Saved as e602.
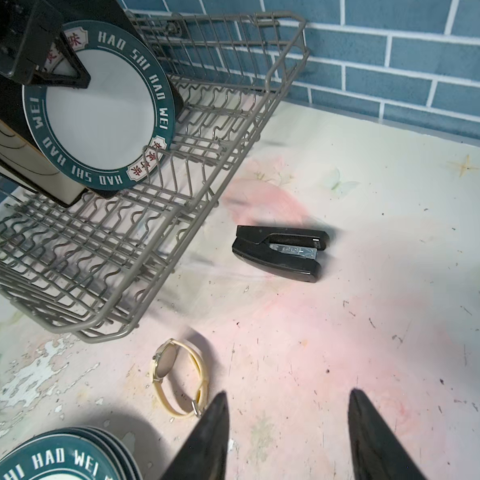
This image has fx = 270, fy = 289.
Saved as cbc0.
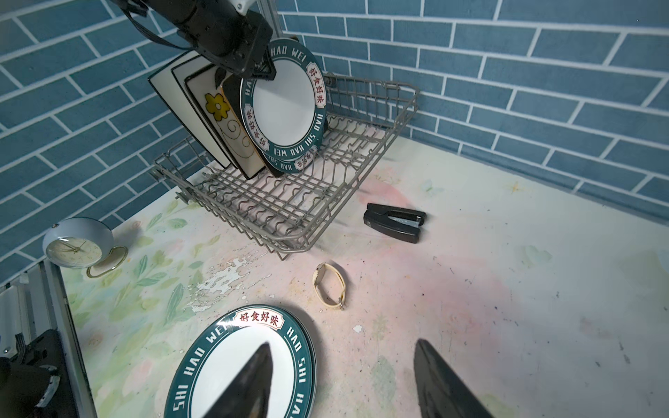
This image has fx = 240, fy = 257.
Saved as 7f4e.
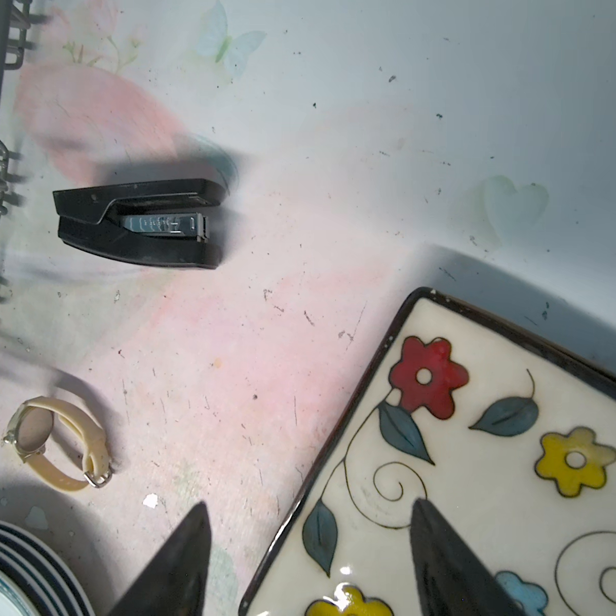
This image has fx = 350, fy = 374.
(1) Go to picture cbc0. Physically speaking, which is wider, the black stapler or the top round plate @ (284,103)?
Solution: top round plate
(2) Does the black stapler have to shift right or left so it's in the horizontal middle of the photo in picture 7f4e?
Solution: right
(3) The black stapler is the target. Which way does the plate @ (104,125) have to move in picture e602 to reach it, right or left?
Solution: right
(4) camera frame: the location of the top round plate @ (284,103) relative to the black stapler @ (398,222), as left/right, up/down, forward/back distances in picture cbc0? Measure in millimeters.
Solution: 197 left / 198 up / 25 forward
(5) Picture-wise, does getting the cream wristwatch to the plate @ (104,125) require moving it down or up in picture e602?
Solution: up
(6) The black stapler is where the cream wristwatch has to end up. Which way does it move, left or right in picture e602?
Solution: right
